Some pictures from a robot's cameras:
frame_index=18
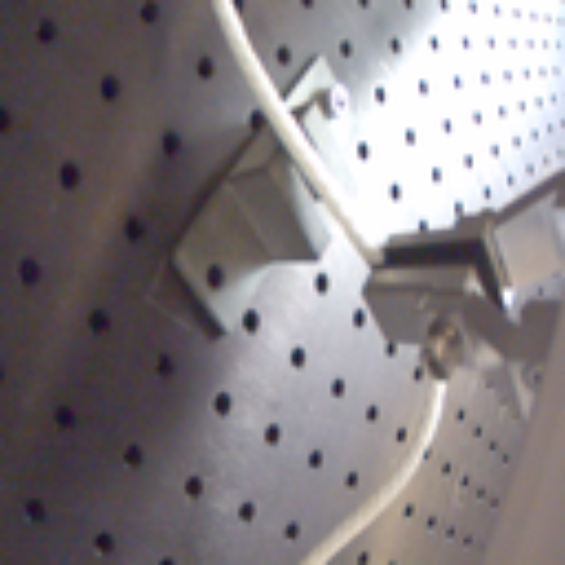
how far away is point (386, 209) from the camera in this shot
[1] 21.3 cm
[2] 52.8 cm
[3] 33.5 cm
[1]
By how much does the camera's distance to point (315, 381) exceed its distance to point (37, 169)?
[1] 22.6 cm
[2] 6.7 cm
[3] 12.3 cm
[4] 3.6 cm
[2]
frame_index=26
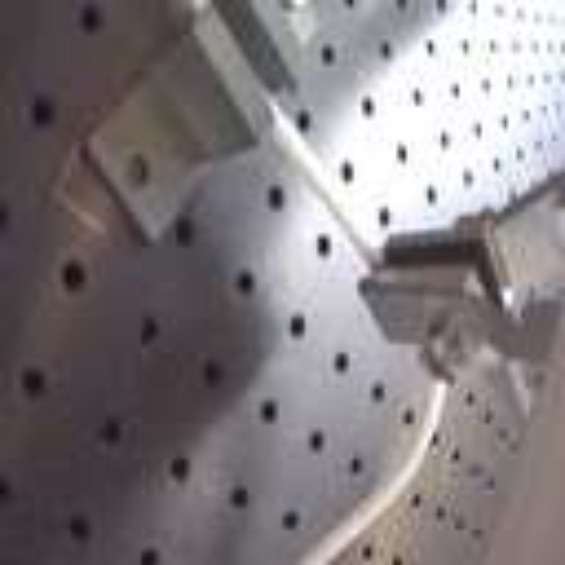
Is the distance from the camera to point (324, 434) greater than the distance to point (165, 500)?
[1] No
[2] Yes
[2]
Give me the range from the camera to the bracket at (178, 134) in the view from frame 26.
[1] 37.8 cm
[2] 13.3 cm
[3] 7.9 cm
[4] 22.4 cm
[2]
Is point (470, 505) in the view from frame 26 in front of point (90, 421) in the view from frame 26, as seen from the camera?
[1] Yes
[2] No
[2]
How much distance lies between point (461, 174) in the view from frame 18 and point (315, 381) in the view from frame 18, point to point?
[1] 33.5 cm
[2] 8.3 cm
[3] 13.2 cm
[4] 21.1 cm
[3]
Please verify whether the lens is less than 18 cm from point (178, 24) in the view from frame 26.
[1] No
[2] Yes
[2]
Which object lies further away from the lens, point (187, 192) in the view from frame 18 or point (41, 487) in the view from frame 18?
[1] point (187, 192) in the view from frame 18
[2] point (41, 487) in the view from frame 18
[1]
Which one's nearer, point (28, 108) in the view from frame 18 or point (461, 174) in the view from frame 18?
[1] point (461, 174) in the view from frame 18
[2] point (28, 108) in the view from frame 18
[2]
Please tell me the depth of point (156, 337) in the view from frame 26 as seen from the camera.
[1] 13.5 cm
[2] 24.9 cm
[1]
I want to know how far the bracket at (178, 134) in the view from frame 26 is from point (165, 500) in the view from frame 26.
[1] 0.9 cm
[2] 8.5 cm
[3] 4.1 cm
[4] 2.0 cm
[2]
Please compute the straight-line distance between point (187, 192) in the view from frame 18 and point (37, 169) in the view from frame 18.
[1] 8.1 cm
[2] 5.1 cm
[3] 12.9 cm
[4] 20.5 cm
[2]
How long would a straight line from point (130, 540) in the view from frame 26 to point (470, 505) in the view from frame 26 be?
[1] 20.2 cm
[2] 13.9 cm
[1]
